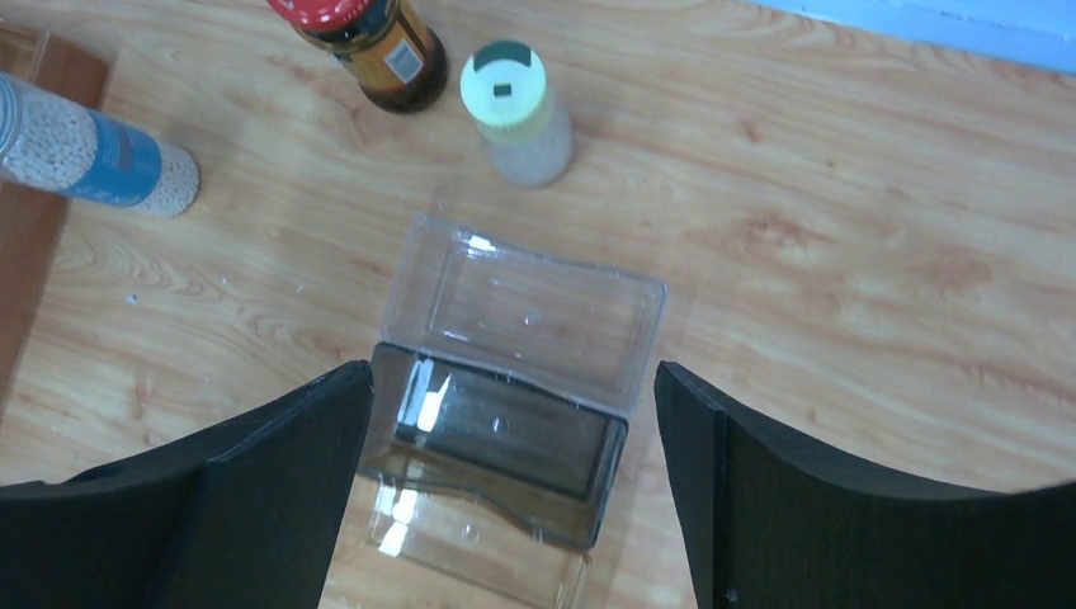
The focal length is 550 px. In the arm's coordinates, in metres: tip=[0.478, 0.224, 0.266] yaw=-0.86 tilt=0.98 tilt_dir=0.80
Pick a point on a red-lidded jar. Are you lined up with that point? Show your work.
Red-lidded jar: at (371, 32)
Spot straight below the gripper: (572, 364)
Offset right in the image: about -0.102 m
Offset up in the image: about 0.184 m
Image right, in the arm's axes = (cos(yaw), sin(yaw)) = (cos(-0.86), sin(-0.86)) = (0.652, -0.758)
Image up, in the arm's axes = (-sin(yaw), cos(yaw)) = (0.758, 0.652)
Move = offset right * image right + offset up * image up = -0.102 * (0.652, -0.758) + 0.184 * (0.758, 0.652) = (0.073, 0.197) m
Target = tip + move = (0.478, 0.224) + (0.073, 0.197) = (0.551, 0.421) m
Length of the move = sqrt(0.073^2 + 0.197^2) = 0.210 m
Lined up (within 0.02 m)? 0.210 >= 0.02, so no
